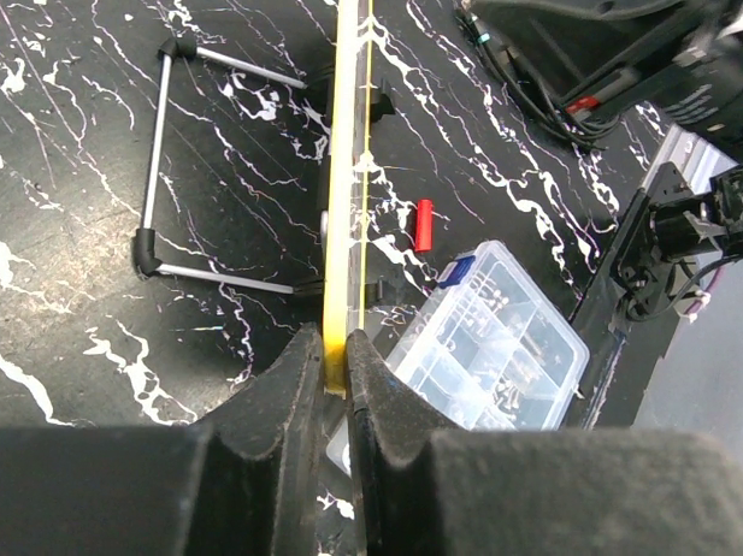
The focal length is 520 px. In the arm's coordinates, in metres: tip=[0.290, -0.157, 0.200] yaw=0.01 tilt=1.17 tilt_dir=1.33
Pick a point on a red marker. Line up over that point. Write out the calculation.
Red marker: at (423, 224)
Spot straight below the gripper: (179, 362)
Error right in the image: about 0.176 m
Error up in the image: about 0.109 m
Image right, in the arm's axes = (cos(yaw), sin(yaw)) = (cos(0.01), sin(0.01)) = (1.000, 0.010)
Image up, in the arm's axes = (-sin(yaw), cos(yaw)) = (-0.010, 1.000)
Move = error right * image right + error up * image up = 0.176 * (1.000, 0.010) + 0.109 * (-0.010, 1.000) = (0.175, 0.111) m
Target = tip + move = (0.290, -0.157) + (0.175, 0.111) = (0.465, -0.046) m
Distance to move = sqrt(0.175^2 + 0.111^2) = 0.207 m
Lined up before the move (within 0.02 m)? 0.207 >= 0.02, so no
